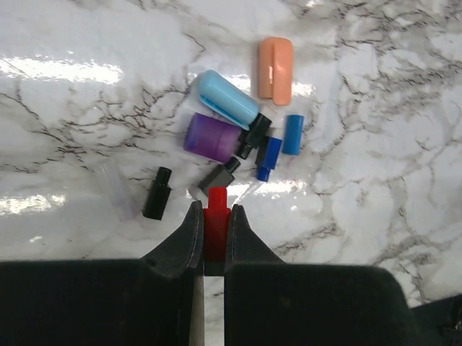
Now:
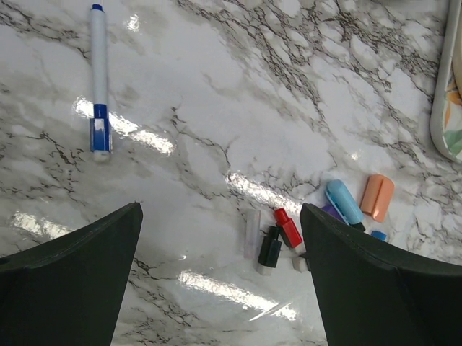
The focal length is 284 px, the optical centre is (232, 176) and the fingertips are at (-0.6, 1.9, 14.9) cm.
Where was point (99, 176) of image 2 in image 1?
out of view
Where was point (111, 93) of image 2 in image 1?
out of view
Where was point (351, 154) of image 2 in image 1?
[220, 23]
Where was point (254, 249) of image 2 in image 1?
[128, 206]
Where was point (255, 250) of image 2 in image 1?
[130, 207]
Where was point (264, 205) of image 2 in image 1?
[120, 147]
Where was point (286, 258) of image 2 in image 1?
[183, 195]
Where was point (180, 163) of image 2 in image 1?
out of view
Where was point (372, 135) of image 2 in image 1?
out of view
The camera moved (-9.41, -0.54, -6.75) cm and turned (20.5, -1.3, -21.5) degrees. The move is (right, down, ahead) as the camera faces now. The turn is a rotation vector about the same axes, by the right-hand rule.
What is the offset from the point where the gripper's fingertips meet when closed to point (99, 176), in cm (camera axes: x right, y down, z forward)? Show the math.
Match in image 1: out of view, so can't triangulate
Estimated depth ≈ 20.5 cm
Right of the camera = (x - centre x) · depth / focal length = (99 - 232) · 20.5 / 284 = -9.6 cm
Down from the camera = (y - centre y) · depth / focal length = (176 - 176) · 20.5 / 284 = 0.0 cm
Offset = (right, down, depth) - fingertips = (-9.6, 0.0, 20.5) - (-0.6, 1.9, 14.9) = (-9.0, -1.9, 5.6) cm
Between the fingers? no
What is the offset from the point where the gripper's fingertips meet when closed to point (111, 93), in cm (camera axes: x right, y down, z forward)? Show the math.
Match in image 1: out of view, so can't triangulate
Estimated depth ≈ 20.7 cm
Right of the camera = (x - centre x) · depth / focal length = (111 - 232) · 20.7 / 284 = -8.8 cm
Down from the camera = (y - centre y) · depth / focal length = (93 - 176) · 20.7 / 284 = -6.0 cm
Offset = (right, down, depth) - fingertips = (-8.8, -6.0, 20.7) - (-0.6, 1.9, 14.9) = (-8.2, -7.9, 5.8) cm
Between the fingers? no
